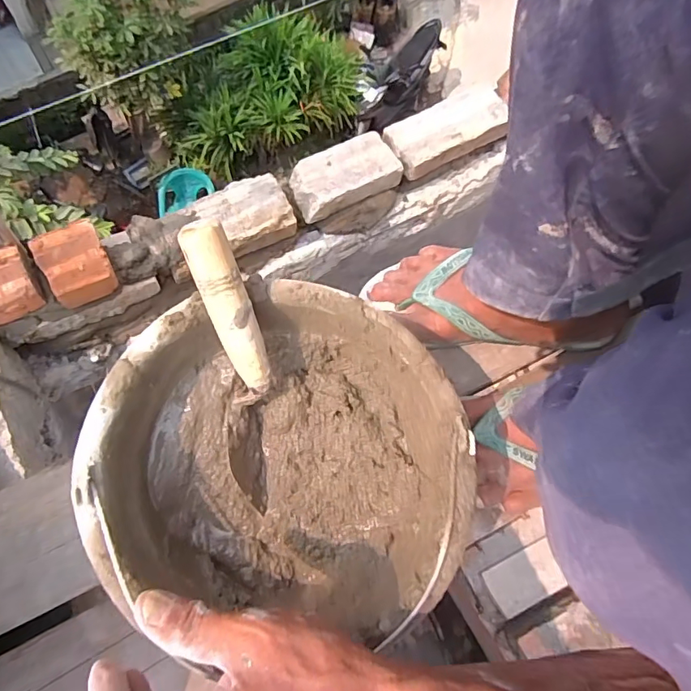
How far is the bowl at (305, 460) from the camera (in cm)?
36.3
